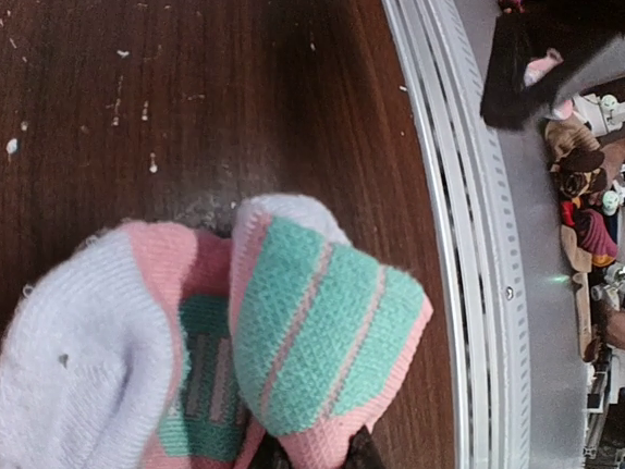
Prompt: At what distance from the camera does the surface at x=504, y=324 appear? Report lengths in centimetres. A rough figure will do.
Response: Approximately 23cm.

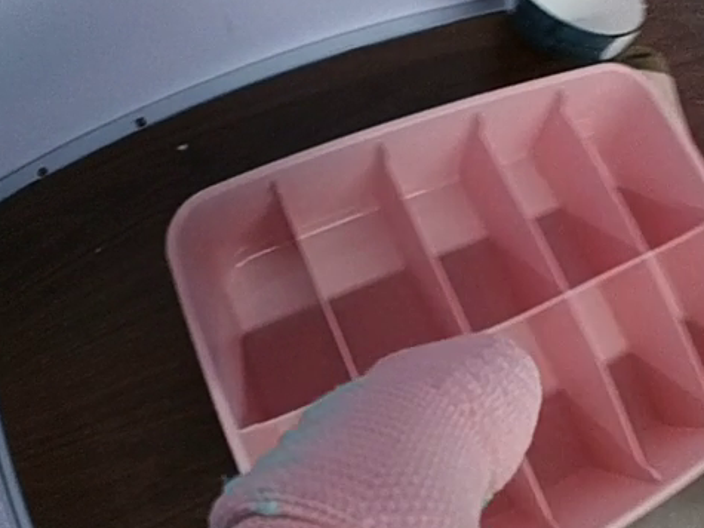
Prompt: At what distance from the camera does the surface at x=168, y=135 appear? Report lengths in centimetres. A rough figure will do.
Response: Approximately 36cm.

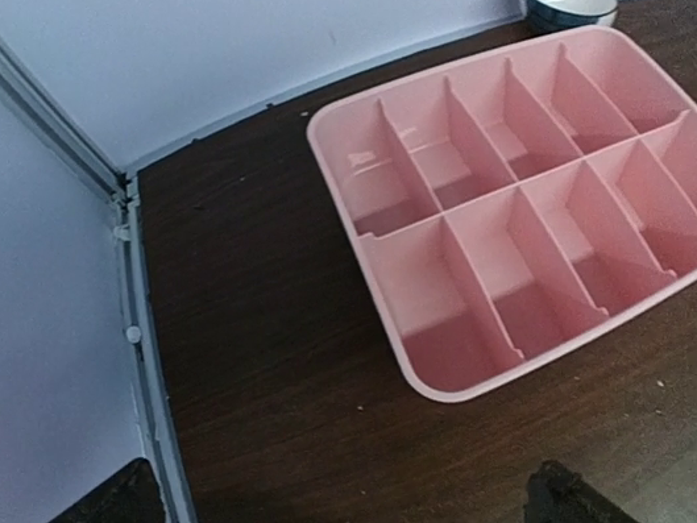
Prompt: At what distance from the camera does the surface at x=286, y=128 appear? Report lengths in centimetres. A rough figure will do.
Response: Approximately 45cm.

